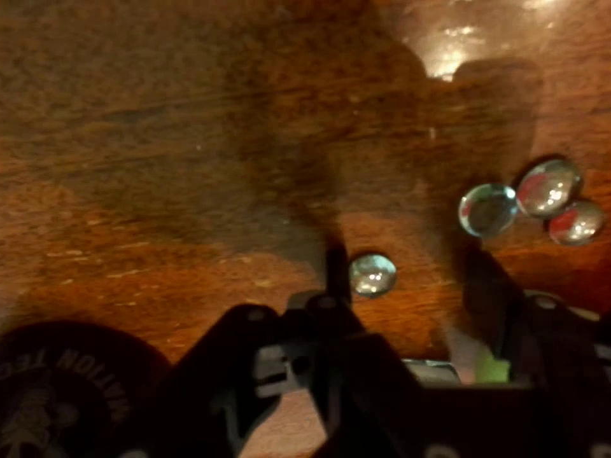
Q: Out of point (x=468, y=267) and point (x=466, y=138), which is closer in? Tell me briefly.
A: Weighing point (x=468, y=267) against point (x=466, y=138) for camera distance, the nearer is point (x=466, y=138).
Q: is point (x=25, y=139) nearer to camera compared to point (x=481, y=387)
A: No.
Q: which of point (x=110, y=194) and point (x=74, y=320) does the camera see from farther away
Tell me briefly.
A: Given point (x=110, y=194) and point (x=74, y=320), the farther one from the lens is point (x=74, y=320).
